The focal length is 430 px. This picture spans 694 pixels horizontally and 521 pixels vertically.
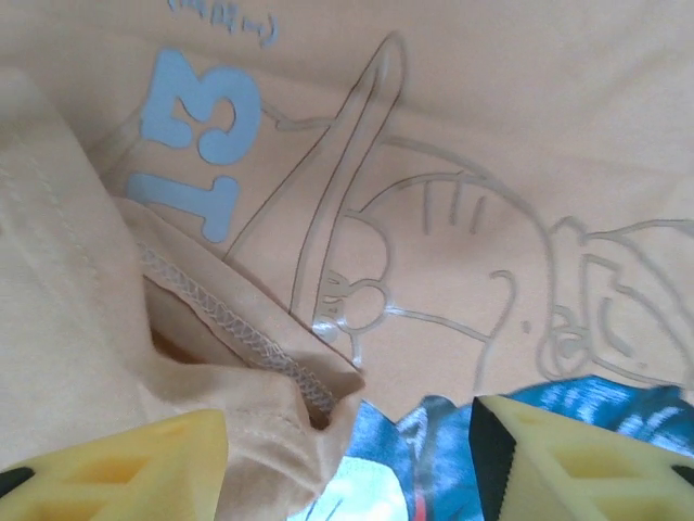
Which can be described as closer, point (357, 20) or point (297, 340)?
point (357, 20)

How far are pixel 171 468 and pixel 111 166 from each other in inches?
3.07

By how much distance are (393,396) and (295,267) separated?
5.4cm

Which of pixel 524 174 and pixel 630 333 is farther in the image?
pixel 630 333

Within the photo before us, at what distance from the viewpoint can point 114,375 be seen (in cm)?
11.0

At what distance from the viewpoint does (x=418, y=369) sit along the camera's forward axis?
0.137 meters

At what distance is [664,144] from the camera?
0.418ft

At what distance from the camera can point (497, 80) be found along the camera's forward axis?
0.379 ft

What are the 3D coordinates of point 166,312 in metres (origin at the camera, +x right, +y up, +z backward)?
(-0.049, -0.014, -0.119)

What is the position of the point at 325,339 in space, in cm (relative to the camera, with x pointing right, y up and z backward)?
(-0.5, -2.4, -13.0)

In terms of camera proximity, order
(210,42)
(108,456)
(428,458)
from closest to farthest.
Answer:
(108,456) → (210,42) → (428,458)

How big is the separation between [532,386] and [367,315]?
2.58 inches

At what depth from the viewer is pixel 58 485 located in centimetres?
6.0

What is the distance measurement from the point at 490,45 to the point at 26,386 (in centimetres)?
15.5

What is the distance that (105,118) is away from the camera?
0.346 ft

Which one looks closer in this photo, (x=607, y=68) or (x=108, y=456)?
(x=108, y=456)

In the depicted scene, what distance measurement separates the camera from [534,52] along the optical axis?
0.115 m

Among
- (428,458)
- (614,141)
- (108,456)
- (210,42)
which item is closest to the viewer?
(108,456)

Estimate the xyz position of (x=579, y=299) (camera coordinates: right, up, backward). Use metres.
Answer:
(0.078, -0.012, -0.138)

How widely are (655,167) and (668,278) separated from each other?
0.126ft

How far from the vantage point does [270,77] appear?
10.8cm

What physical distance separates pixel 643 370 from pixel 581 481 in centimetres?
12.1

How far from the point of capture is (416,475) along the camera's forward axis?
14.9 centimetres
